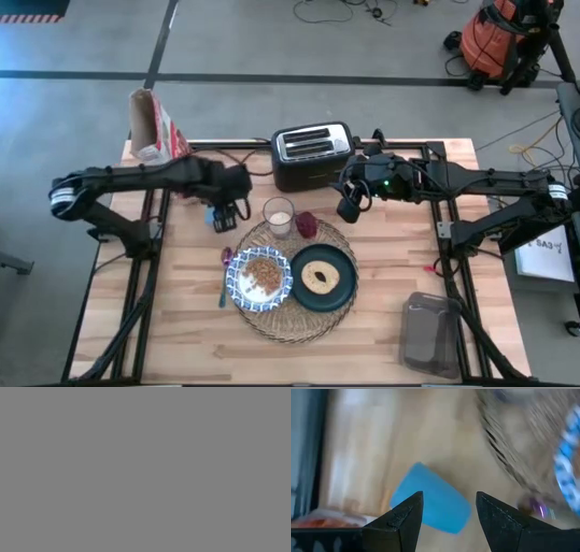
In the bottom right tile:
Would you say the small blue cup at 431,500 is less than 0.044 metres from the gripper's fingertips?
No
